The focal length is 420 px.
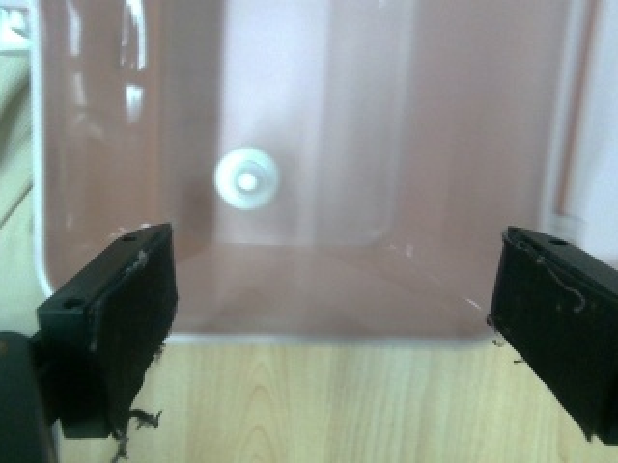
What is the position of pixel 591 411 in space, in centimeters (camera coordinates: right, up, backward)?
(4.7, -3.0, -7.2)

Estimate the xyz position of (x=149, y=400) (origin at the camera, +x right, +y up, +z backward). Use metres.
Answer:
(-0.101, -0.107, -0.262)

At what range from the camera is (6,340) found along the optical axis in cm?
6.1

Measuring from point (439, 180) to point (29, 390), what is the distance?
230 mm

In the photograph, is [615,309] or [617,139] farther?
[617,139]

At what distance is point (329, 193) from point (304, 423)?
6.07 inches

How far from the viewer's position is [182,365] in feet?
0.854

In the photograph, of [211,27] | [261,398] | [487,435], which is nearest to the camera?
[211,27]

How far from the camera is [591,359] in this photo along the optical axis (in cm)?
7.2

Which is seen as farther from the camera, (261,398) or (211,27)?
(261,398)

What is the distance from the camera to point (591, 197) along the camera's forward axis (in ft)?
0.909

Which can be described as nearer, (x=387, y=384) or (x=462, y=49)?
(x=462, y=49)

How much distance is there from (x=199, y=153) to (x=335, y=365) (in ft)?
0.520

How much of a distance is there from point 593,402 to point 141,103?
22.9 cm

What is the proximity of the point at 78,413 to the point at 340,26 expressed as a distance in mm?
228

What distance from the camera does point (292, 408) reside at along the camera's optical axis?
0.907 feet

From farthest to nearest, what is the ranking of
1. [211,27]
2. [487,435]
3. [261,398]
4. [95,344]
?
[487,435] > [261,398] > [211,27] > [95,344]

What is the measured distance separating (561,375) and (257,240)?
19.0 cm

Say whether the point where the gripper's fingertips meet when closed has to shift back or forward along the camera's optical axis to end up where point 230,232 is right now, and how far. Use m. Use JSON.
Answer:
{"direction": "forward", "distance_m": 0.136}

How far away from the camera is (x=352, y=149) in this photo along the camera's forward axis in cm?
24.8

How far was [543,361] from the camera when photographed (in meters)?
0.084

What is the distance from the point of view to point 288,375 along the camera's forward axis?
0.272m

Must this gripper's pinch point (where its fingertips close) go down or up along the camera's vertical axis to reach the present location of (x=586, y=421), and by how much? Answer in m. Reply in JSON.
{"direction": "down", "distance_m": 0.026}

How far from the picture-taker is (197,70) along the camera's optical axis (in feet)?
0.754

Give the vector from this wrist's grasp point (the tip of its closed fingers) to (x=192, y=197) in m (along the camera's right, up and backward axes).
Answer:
(-0.073, 0.026, -0.130)

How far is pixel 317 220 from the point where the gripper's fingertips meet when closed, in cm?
14.2

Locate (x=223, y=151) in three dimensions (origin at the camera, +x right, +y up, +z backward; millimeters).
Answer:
(-50, 46, -240)
